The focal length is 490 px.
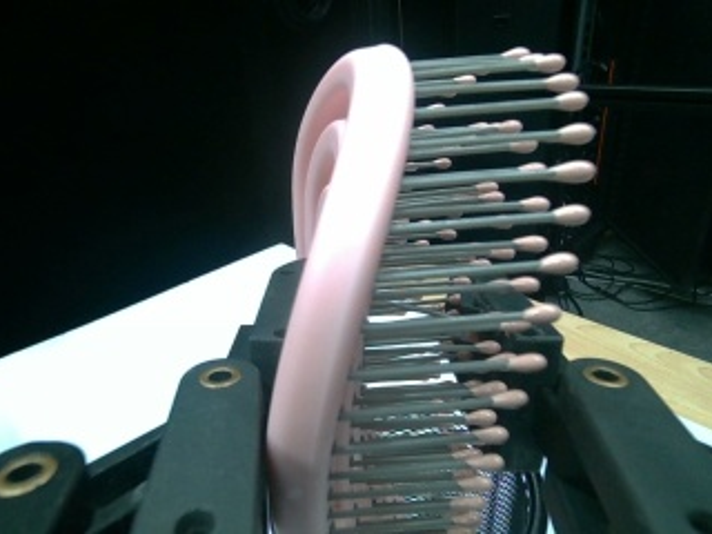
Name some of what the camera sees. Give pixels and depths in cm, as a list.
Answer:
- hairbrush [350,277]: 5.7 cm

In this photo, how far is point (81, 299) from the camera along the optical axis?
3.476ft

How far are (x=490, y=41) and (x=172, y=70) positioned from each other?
83.0cm

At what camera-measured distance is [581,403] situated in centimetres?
6.6

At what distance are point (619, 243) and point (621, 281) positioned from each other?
194 mm

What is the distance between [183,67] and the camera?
1.054m

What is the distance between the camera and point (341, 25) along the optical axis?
51.05 inches

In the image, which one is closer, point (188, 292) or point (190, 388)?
point (190, 388)

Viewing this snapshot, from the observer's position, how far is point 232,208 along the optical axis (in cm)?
124.9

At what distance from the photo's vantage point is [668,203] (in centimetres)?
149.3

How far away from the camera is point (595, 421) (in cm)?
6.2

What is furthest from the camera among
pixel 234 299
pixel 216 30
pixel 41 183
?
pixel 216 30

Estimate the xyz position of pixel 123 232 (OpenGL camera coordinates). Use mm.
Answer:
(-526, 78, -1076)

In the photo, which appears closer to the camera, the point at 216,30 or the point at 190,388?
the point at 190,388

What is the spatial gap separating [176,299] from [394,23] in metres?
1.131

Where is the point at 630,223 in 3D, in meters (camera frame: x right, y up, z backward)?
(0.961, 0.152, -1.716)

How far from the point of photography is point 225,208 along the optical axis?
1.236 metres

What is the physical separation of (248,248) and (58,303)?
1.555 feet
